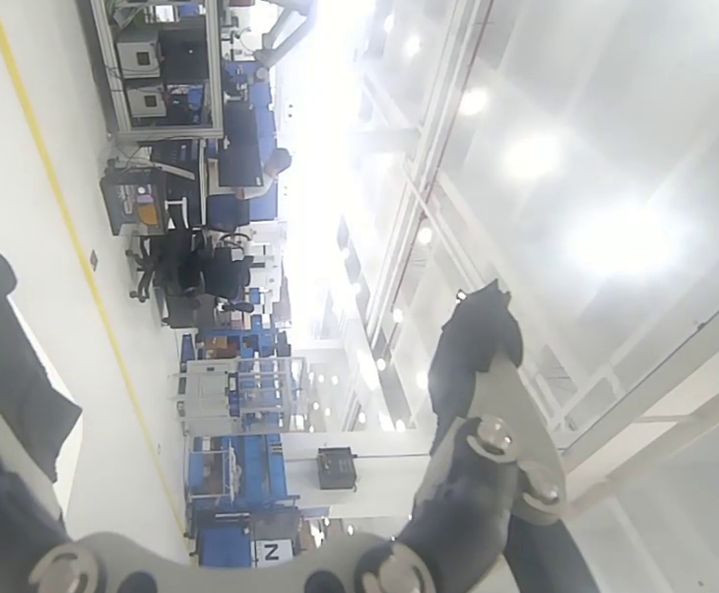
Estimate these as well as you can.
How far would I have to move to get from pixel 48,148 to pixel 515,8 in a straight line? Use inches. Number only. 197.8
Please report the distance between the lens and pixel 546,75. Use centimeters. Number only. 491.1
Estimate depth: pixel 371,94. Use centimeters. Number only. 651.4
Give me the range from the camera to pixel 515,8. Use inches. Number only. 202.2
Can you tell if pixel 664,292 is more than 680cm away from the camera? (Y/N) N
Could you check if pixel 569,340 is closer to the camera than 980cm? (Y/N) Y
